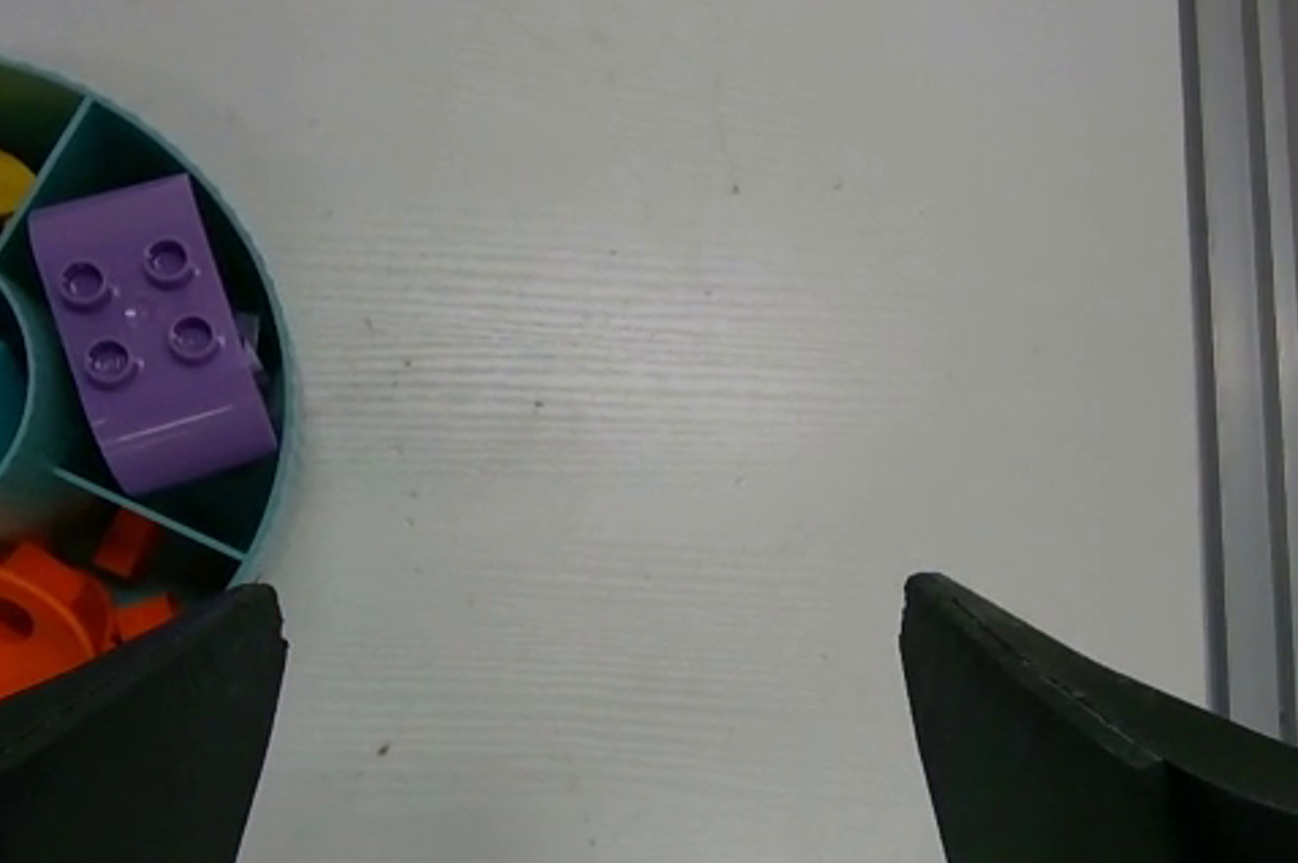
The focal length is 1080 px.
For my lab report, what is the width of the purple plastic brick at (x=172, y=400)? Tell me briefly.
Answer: About 1.2 in.
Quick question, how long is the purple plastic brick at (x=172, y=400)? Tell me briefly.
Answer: Roughly 2.3 in.
